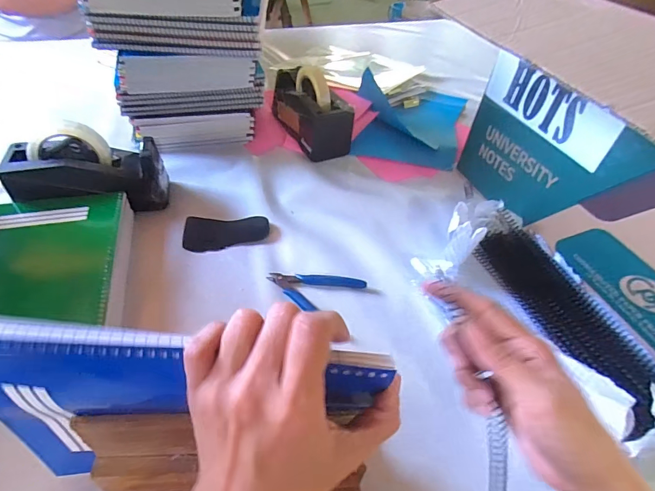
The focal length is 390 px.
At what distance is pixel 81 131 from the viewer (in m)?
0.505

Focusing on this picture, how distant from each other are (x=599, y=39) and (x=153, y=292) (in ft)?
1.778

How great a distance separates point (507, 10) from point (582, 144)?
174mm

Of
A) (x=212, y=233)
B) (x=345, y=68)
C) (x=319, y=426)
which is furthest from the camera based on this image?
(x=345, y=68)

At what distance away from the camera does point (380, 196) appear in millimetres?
639

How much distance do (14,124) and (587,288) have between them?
99.6cm

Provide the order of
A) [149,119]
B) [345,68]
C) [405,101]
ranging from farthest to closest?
[345,68], [405,101], [149,119]

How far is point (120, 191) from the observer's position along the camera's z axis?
1.782ft

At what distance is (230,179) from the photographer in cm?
64.2

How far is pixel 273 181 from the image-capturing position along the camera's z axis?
2.117 ft

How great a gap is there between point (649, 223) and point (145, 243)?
1.955ft

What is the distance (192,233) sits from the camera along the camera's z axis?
1.791 ft

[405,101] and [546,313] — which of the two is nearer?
[546,313]

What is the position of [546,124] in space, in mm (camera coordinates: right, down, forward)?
(273, -151, 509)

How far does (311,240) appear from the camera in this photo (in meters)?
0.561

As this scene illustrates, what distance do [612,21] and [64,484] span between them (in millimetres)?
658

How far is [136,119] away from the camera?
649 millimetres

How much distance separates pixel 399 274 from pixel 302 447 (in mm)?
365

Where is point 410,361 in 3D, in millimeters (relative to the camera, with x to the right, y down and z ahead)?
(89, 128, 437)

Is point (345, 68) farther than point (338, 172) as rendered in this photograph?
Yes

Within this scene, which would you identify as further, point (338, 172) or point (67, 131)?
point (338, 172)

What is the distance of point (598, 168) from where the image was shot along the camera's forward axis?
45.9 centimetres

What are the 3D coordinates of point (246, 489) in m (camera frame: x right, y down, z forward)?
(-0.037, 0.112, 0.177)
